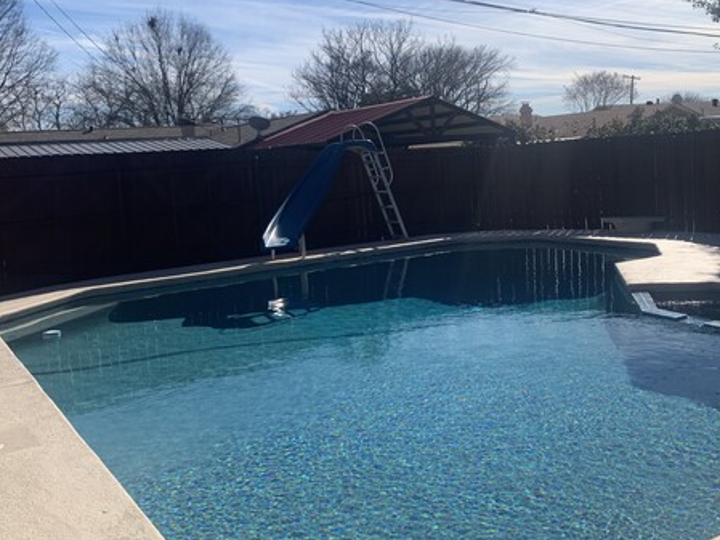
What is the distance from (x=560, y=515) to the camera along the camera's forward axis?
4.09 m

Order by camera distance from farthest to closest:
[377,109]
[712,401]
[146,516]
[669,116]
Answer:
[669,116]
[377,109]
[712,401]
[146,516]

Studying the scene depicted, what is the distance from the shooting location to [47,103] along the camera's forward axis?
39306mm

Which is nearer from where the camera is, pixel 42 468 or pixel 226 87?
pixel 42 468

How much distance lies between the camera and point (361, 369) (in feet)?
24.3

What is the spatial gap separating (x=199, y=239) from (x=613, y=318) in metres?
8.49

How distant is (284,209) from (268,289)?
2.07 metres

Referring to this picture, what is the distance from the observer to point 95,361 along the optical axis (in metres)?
8.43

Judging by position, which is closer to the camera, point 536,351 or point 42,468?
point 42,468

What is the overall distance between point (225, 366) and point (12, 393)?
2.13 metres

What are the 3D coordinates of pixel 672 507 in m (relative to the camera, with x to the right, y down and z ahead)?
(1.67, 1.26, 4.04)

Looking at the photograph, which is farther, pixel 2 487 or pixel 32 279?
pixel 32 279

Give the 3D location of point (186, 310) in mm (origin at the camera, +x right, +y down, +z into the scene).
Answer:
(-2497, 570, 11072)

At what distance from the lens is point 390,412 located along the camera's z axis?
6.04 m

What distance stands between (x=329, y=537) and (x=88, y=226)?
10.6 metres

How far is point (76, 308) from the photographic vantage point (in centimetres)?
1152

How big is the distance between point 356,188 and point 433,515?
1254cm

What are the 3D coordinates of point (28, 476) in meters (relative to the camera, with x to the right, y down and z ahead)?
(-1.86, 1.16, 4.39)

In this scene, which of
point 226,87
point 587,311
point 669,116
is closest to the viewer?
point 587,311

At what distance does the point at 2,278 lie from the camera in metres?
12.5

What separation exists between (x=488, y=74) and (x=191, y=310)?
3624 cm

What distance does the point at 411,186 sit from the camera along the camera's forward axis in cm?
1700

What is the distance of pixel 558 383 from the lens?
6.44m
